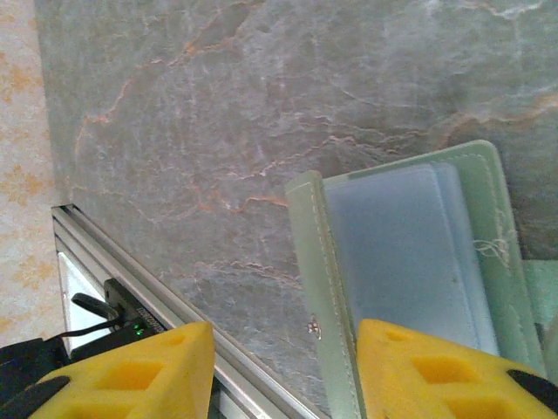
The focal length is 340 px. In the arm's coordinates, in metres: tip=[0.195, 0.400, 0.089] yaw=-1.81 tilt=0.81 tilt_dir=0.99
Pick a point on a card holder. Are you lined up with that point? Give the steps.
Card holder: pixel (410, 262)
Spot straight below the gripper: (338, 303)
Offset right in the image ≈ 0.008 m
Offset up in the image ≈ 0.007 m
Image right, in the arm's axes = (cos(yaw), sin(yaw)) = (cos(-1.81), sin(-1.81)) = (-0.237, -0.972)
Image up, in the arm's axes = (-sin(yaw), cos(yaw)) = (0.972, -0.237)
Move = offset right × image right + offset up × image up = 0.008 × (-0.237, -0.972) + 0.007 × (0.972, -0.237) = (0.005, -0.009) m
Goal = tip + move = (0.195, 0.400) + (0.005, -0.009) = (0.200, 0.391) m
Length of the move = √(0.005² + (-0.009)²) = 0.010 m
Lined up (within 0.02 m)? 0.010 < 0.02, so yes
